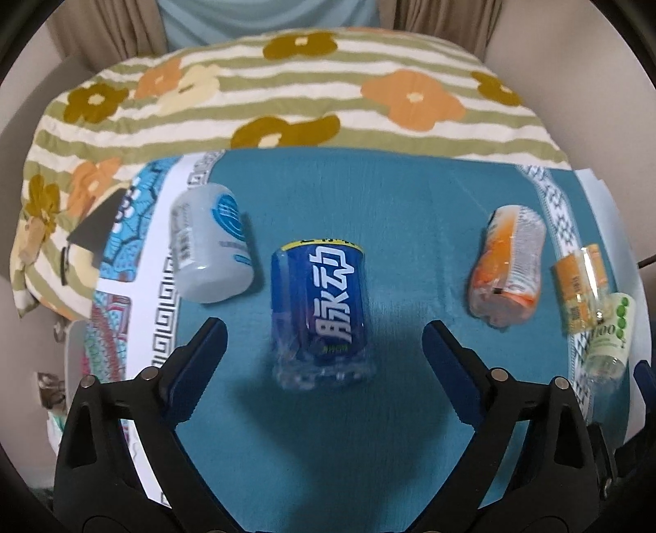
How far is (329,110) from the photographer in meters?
0.53

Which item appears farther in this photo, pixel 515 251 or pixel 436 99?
pixel 436 99

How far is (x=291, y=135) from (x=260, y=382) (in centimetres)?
47.6

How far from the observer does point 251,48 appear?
0.66 metres

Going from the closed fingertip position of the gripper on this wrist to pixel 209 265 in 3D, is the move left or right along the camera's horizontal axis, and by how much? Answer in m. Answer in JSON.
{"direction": "left", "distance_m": 0.074}

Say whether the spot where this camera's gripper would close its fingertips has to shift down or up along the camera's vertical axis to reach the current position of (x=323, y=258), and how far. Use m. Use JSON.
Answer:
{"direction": "up", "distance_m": 0.032}

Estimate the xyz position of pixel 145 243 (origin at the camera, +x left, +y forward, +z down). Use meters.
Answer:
(0.190, 0.216, -0.009)

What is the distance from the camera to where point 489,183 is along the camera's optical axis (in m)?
0.23

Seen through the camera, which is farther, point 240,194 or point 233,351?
point 240,194

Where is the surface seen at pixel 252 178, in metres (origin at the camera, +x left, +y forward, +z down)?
(0.075, 0.240, -0.075)

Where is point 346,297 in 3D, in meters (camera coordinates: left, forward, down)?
(-0.011, 0.135, 0.024)

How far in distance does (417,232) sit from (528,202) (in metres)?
0.16

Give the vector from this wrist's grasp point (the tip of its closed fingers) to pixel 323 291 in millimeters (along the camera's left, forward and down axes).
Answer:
(2, 4, -14)

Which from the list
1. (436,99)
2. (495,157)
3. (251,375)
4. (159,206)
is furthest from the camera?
(436,99)

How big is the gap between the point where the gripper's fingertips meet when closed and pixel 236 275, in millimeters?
71

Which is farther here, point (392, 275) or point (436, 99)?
point (436, 99)

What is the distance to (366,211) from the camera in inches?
8.74

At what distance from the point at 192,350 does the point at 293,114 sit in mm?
583

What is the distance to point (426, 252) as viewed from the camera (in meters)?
0.21

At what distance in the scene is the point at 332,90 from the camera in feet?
1.85

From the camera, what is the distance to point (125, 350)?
0.573ft

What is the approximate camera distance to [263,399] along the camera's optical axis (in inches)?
6.50

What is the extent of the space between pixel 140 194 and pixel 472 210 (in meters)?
0.37

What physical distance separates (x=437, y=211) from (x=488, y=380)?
0.606 feet

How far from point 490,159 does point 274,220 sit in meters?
0.52

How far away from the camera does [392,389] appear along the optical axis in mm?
166

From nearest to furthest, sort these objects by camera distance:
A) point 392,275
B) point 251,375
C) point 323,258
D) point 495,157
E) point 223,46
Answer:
point 323,258, point 251,375, point 392,275, point 495,157, point 223,46
